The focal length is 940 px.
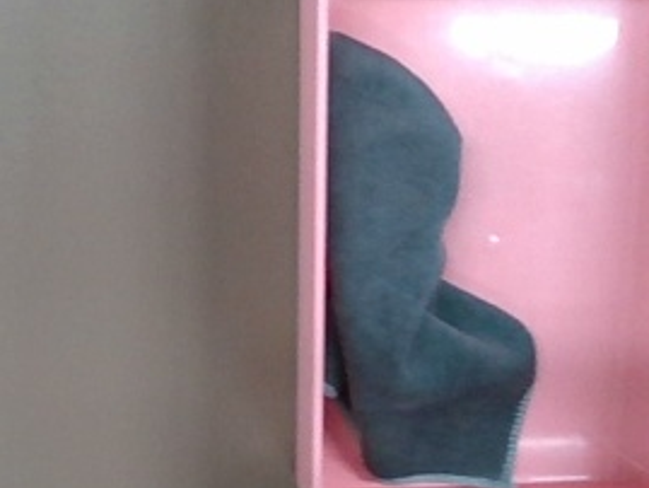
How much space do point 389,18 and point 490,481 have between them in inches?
10.90

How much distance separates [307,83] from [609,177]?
198 mm

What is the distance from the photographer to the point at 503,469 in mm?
574

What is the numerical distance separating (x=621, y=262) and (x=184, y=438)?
0.28m

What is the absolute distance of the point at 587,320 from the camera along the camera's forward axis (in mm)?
591

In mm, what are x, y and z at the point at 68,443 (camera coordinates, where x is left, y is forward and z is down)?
(152, 538, 119)

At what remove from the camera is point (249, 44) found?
528 mm

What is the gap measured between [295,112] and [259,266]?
9.0cm

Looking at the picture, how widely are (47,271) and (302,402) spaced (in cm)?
16.4

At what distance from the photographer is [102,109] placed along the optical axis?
0.52m

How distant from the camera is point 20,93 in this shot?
50.5cm

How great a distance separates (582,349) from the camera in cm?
59.4

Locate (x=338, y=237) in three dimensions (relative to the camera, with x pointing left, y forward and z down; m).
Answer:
(-0.006, 0.516, -0.003)

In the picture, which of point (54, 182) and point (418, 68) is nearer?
point (54, 182)

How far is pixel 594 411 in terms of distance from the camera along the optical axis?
601mm

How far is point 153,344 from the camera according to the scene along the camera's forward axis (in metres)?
0.54

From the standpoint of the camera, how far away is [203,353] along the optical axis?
54.8cm

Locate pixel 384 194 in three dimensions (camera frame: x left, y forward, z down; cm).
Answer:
(-3.1, 52.1, -2.6)

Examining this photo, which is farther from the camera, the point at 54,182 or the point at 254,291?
the point at 254,291

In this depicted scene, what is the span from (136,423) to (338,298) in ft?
0.47
